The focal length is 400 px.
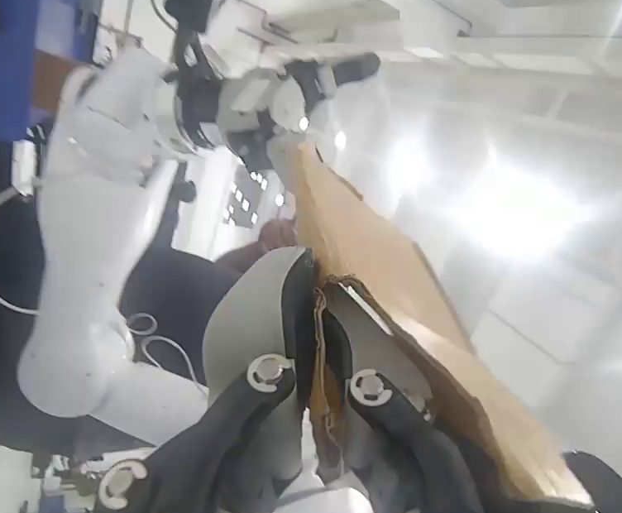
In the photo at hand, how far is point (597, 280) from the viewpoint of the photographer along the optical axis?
4.331m

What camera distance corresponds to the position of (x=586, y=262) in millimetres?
4480

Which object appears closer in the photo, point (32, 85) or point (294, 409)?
point (294, 409)

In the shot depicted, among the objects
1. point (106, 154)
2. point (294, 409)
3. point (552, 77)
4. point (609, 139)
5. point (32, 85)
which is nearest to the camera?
point (294, 409)

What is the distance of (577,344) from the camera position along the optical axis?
431.5 centimetres

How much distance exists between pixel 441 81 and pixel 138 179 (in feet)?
22.748

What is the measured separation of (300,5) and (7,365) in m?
8.054

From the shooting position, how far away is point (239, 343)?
107mm

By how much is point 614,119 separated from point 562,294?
210.5 cm

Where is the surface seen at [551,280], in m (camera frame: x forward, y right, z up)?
(4.811, 3.012, -0.299)

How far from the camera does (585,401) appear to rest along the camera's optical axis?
4.015 m

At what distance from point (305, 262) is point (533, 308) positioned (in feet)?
18.430

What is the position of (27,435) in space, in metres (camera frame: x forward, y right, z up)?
(0.568, -0.427, -0.268)

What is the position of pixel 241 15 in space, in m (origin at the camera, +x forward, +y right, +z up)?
(7.065, -1.196, 4.162)

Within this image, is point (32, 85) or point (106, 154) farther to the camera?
point (32, 85)

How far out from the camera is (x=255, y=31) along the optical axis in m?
7.236

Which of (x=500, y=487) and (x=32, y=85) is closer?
(x=500, y=487)

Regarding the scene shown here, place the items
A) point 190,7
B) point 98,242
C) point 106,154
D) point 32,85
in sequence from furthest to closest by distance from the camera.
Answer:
point 32,85 > point 98,242 > point 106,154 > point 190,7

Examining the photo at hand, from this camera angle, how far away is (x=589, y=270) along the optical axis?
443.8cm

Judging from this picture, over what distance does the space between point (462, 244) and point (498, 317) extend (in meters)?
1.185

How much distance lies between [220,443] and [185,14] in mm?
286

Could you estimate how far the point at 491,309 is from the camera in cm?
540.2

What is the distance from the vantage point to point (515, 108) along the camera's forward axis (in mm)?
5369
